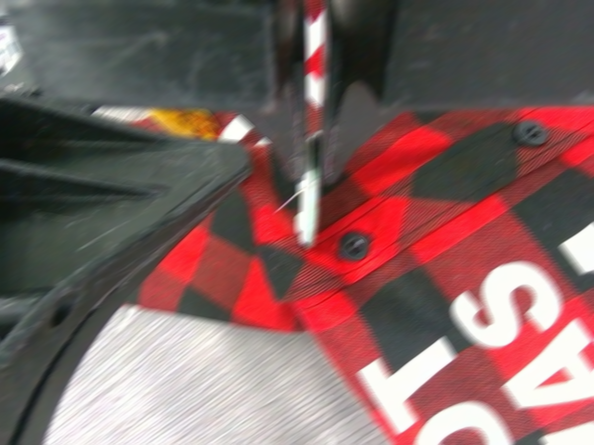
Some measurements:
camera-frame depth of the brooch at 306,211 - 13.7 centimeters
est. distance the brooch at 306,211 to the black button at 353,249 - 2.9 centimeters
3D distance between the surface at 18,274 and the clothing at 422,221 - 12.8 centimeters
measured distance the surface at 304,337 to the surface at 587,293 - 14.6 centimeters
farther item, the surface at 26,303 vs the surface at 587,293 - the surface at 587,293
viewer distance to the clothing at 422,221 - 15.0 centimeters
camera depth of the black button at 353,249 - 15.4 centimeters
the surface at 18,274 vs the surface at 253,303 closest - the surface at 18,274
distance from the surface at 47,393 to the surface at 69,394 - 25.0 centimeters
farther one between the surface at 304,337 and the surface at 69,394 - the surface at 69,394
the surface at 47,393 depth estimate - 10.4 centimeters
